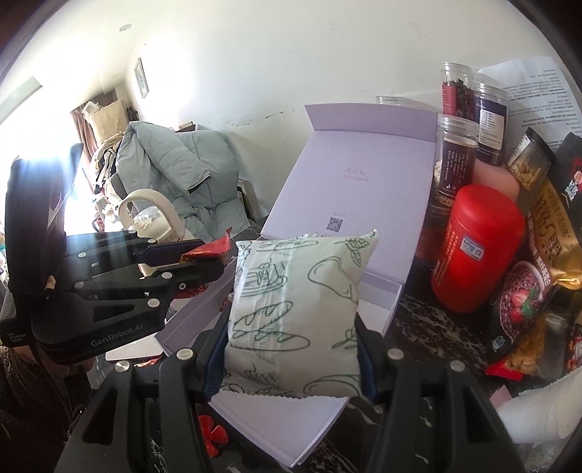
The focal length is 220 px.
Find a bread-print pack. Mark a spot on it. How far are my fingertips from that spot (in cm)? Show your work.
Where the fingertips would meet: pixel (290, 313), depth ≈ 12.9 cm
Bread-print pack: pixel (297, 309), depth ≈ 8.3 cm
Forward = object depth - fingertip depth = 8.3 - 12.9 = -4.6 cm
Right of the fingertips ≈ 0.2 cm
Down from the fingertips ≈ -1.5 cm
Total distance = √(forward² + right² + down²) = √((-4.6)² + 0.2² + (-1.5)²) = 4.8 cm
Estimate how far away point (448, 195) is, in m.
0.234
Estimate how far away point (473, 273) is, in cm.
19.3
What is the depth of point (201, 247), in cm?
16.1
